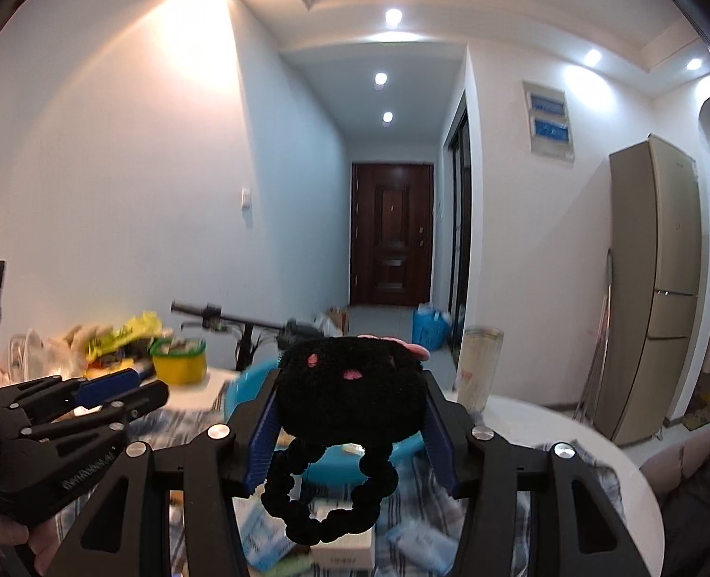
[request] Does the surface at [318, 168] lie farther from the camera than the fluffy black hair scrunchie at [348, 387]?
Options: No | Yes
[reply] Yes
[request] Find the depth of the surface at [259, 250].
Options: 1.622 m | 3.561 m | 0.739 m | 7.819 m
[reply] 1.622 m
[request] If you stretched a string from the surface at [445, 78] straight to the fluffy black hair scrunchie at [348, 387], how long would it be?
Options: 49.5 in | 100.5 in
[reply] 100.5 in
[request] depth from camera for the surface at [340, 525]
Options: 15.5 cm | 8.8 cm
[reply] 8.8 cm
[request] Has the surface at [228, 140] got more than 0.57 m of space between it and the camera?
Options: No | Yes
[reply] Yes
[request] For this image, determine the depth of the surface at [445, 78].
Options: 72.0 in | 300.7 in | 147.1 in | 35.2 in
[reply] 72.0 in
